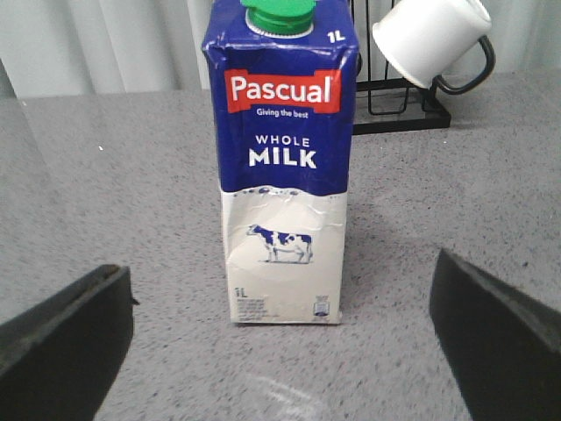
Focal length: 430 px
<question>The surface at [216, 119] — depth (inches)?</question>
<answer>8.4 in</answer>
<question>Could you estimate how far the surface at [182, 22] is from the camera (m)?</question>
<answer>0.616 m</answer>
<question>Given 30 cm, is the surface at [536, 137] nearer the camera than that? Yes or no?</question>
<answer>no</answer>
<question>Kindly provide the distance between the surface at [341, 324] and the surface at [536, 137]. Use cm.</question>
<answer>34.6 cm</answer>
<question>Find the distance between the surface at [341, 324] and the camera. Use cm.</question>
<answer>29.6 cm</answer>
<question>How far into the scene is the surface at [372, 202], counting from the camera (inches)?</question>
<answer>16.0 in</answer>
